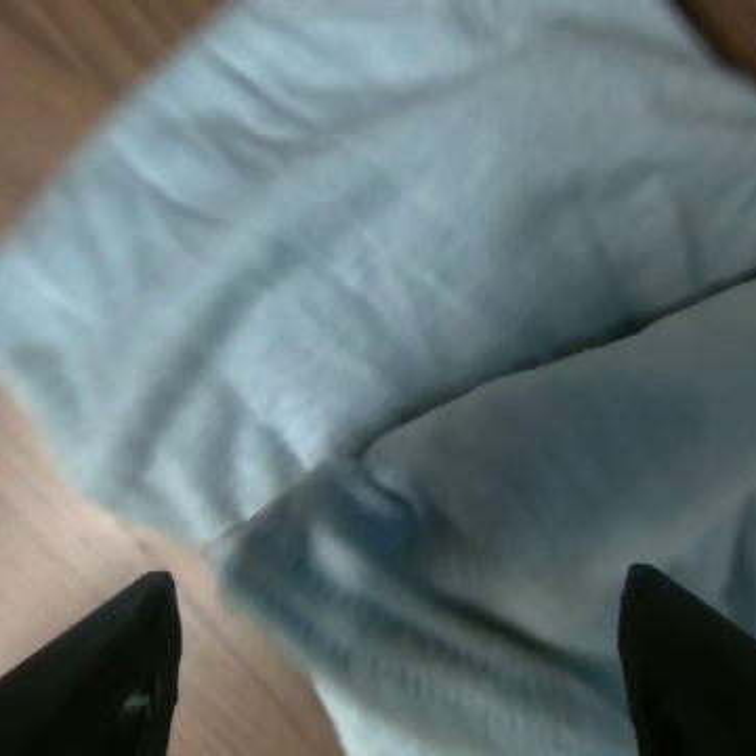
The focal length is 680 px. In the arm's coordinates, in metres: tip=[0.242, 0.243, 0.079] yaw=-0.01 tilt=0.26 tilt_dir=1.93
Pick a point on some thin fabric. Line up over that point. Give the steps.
Thin fabric: pixel (416, 311)
Spot straight below the gripper: (426, 456)
Gap right in the picture ~ -0.003 m
Gap up in the picture ~ 0.036 m
Picture right, in the arm's axes = (cos(yaw), sin(yaw)) = (cos(-0.01), sin(-0.01)) = (1.000, -0.010)
Picture up, in the arm's axes = (-sin(yaw), cos(yaw)) = (0.010, 1.000)
Move = gap right * picture right + gap up * picture up = -0.003 * (1.000, -0.010) + 0.036 * (0.010, 1.000) = (-0.003, 0.036) m
New position = tip + move = (0.242, 0.243) + (-0.003, 0.036) = (0.239, 0.279) m
Length of the move = sqrt((-0.003)**2 + 0.036**2) = 0.036 m
Lined up before moving (within 0.02 m)? 0.036 >= 0.02, so no
